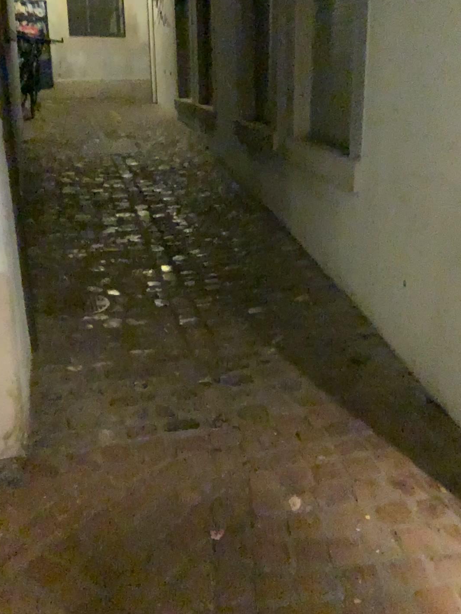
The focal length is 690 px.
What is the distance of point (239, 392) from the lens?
8.25 ft

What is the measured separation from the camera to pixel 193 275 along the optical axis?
11.7ft

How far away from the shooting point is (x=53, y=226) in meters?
4.28

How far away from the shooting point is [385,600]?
1628 millimetres

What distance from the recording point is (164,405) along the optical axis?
7.96ft

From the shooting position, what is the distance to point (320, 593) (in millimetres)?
1655

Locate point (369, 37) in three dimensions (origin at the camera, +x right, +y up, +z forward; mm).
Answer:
(556, 1078, 2726)

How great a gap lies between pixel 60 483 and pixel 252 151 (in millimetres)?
3338

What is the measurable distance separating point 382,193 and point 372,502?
1292 mm

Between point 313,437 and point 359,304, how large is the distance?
1.01m

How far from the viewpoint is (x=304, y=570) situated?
1722 millimetres

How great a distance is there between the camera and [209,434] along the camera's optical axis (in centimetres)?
228

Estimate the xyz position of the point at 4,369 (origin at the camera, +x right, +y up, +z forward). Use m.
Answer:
(-0.65, -0.18, 2.03)

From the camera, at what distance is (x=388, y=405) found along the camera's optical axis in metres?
2.40

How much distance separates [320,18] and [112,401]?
215 centimetres

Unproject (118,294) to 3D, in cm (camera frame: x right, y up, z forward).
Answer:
(-53, 6, 330)

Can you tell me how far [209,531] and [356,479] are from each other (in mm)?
466

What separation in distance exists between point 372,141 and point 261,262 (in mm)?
1096
